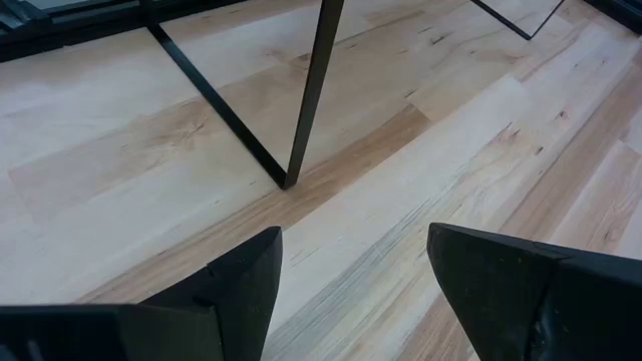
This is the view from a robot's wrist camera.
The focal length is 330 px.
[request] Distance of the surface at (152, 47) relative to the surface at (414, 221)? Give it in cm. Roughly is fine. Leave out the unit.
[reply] 26
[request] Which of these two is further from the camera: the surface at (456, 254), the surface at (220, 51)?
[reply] surface at (220, 51)
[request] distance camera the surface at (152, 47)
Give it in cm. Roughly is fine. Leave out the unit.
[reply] 28
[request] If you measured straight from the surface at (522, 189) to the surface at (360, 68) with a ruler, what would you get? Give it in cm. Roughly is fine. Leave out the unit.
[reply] 19
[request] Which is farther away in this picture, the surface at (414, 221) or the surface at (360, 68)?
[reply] surface at (360, 68)
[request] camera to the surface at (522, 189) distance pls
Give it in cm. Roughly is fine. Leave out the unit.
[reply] 28
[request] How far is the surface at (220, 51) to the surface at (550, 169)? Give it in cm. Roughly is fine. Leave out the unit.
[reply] 32
